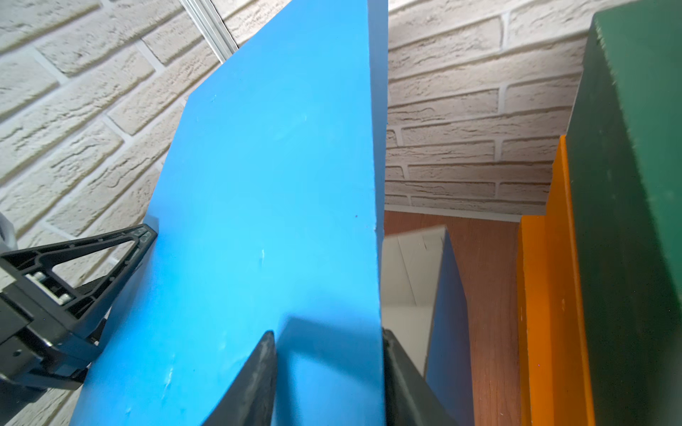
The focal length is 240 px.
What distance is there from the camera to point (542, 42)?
0.923 feet

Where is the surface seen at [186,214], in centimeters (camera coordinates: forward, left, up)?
(20.3, 12.3, -0.4)

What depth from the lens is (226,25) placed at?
1.477ft

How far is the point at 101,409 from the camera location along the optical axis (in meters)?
0.175

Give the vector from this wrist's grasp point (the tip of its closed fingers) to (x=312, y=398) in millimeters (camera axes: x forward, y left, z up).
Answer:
(-17, 7, -7)

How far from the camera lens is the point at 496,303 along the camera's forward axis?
0.442 metres

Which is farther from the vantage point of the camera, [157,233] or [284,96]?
[157,233]

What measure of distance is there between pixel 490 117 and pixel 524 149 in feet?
0.258

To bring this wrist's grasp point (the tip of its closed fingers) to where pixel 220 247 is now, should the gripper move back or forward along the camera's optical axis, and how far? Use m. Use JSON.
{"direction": "forward", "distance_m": 0.053}

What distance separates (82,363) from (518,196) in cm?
64.2

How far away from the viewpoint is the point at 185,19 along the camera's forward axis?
467 millimetres

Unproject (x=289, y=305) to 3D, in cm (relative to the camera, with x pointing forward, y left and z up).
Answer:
(9.8, 1.7, -3.6)

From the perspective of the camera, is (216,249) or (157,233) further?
(157,233)

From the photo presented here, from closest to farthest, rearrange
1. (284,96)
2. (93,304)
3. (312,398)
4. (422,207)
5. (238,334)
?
(312,398), (238,334), (284,96), (93,304), (422,207)

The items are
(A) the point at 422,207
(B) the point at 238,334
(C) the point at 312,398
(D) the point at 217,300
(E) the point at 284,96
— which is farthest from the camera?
(A) the point at 422,207

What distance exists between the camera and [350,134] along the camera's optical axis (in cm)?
10.9

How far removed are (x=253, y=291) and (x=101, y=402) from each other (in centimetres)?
17.9

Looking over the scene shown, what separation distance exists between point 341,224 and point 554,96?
1.286 ft

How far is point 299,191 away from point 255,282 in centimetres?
4.6

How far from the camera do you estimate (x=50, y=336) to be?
0.586ft

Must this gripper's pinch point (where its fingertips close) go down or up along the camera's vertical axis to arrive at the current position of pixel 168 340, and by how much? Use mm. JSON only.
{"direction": "down", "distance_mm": 26}

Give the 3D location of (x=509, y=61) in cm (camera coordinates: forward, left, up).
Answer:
(30.9, -23.2, 17.9)

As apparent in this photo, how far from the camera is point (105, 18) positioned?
1.241ft

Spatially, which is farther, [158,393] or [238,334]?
[158,393]

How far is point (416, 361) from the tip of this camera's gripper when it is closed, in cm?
18.0

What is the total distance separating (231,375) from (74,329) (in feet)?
0.593

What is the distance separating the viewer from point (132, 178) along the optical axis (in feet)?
1.403
